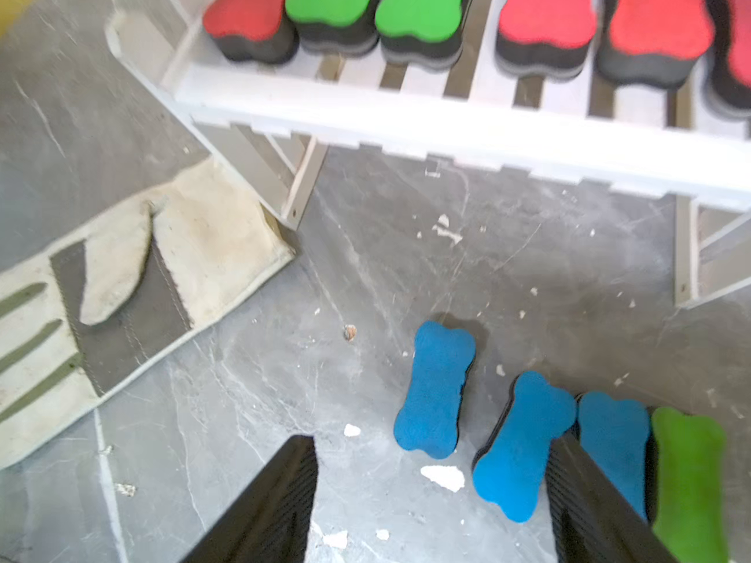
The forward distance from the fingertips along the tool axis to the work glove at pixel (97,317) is 16.2 cm.
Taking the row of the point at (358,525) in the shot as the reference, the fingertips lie above it.
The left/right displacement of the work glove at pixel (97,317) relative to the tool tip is 23.7 cm to the left.
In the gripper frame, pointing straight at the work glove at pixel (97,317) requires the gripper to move down.
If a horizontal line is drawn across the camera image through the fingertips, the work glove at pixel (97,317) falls above it.
